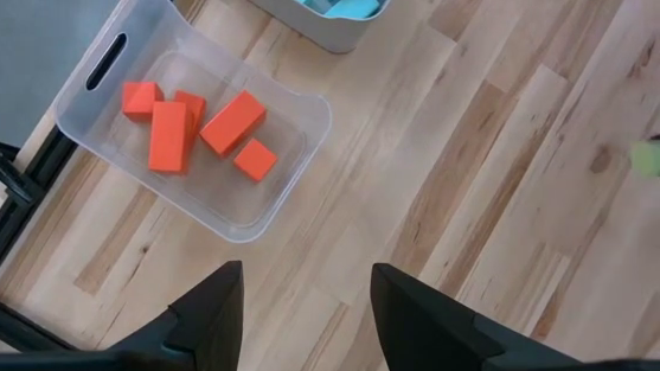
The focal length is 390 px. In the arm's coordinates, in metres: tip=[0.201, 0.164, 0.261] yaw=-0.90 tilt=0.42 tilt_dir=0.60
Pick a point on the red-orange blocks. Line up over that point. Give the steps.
Red-orange blocks: at (232, 123)
Where the gripper would land: (286, 255)
Error right in the image ≈ -0.050 m
Error up in the image ≈ 0.122 m
Image right, in the arm's axes = (cos(yaw), sin(yaw)) = (cos(-0.90), sin(-0.90)) = (0.622, -0.783)
Image up, in the arm's axes = (-sin(yaw), cos(yaw)) = (0.783, 0.622)
Move = error right × image right + error up × image up = -0.050 × (0.622, -0.783) + 0.122 × (0.783, 0.622) = (0.064, 0.115) m
Target = tip + move = (0.201, 0.164) + (0.064, 0.115) = (0.265, 0.279) m
Length of the move = √(0.064² + 0.115²) = 0.132 m
Lined up to begin with (within 0.02 m)? 0.132 ≥ 0.02, so no
